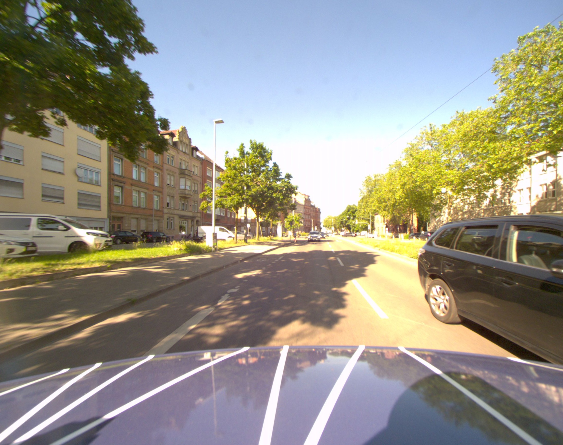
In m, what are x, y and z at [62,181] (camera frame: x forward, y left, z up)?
(21.89, 20.72, 3.81)

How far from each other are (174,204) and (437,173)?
127 ft

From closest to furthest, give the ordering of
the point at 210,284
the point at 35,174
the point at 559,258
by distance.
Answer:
1. the point at 559,258
2. the point at 210,284
3. the point at 35,174

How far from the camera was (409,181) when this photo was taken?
1350 inches

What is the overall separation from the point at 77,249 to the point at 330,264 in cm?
1184

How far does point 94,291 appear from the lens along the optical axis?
5768mm

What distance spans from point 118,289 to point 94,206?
81.4ft

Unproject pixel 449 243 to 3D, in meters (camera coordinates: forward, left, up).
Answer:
(3.65, -2.78, -0.35)

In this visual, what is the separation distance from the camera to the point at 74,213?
74.8 feet

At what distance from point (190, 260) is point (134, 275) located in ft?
12.5

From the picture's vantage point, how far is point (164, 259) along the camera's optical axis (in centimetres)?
1036

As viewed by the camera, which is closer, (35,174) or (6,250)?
(6,250)

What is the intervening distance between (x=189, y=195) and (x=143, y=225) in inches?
414

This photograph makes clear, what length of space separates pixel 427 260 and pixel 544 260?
4.69 ft

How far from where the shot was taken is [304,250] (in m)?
21.6

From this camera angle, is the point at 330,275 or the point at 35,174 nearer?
the point at 330,275

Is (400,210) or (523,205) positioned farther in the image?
(400,210)

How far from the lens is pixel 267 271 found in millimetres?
9279

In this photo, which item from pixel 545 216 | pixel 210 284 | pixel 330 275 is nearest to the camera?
pixel 210 284

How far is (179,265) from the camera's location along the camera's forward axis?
33.0 feet

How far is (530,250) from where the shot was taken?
2.36 meters

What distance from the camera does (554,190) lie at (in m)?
27.2

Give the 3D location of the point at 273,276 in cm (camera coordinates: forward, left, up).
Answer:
(842, 28, -205)
